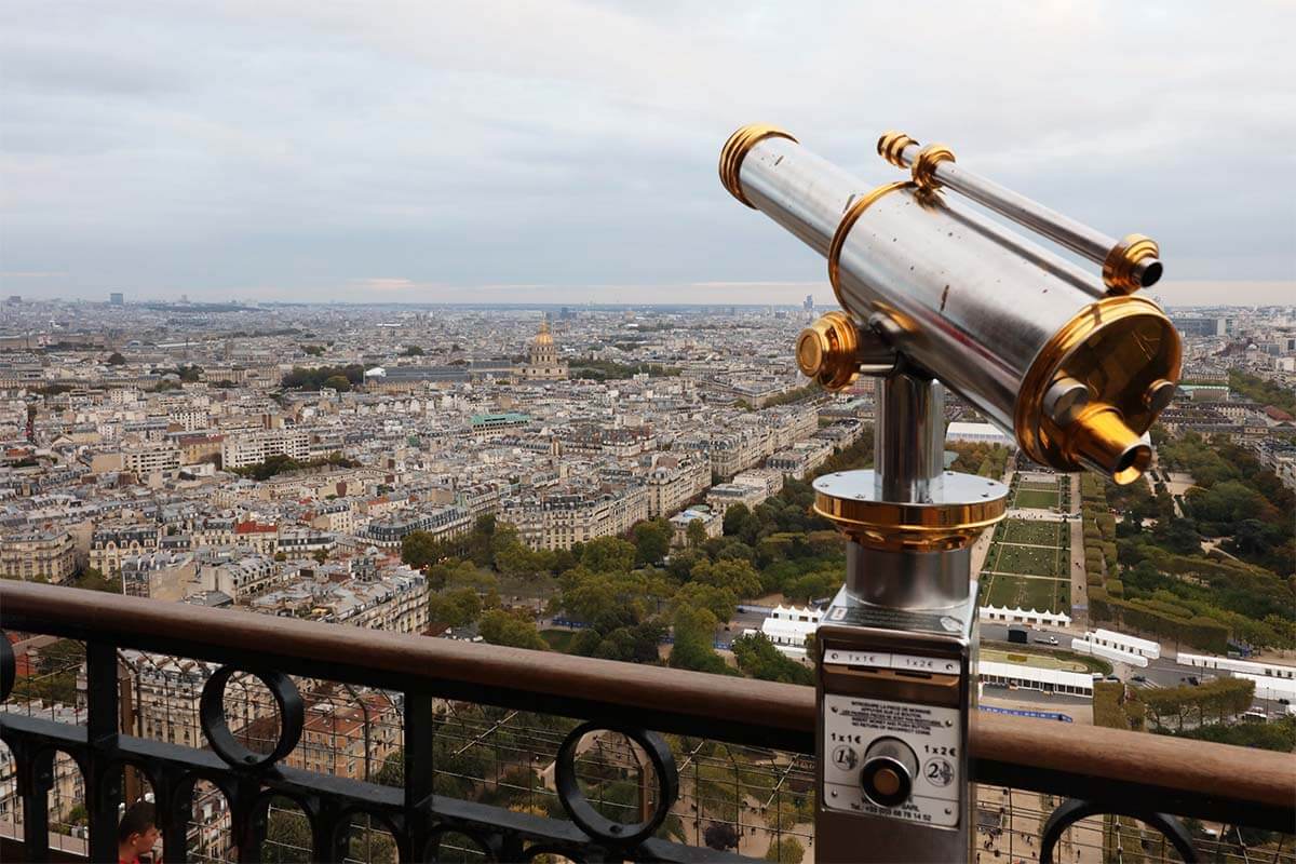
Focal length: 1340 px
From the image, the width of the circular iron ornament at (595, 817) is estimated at seventeen centimetres.
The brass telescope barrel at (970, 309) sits one hundred thirty-six centimetres from the camera.
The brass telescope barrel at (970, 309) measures seventeen centimetres across.
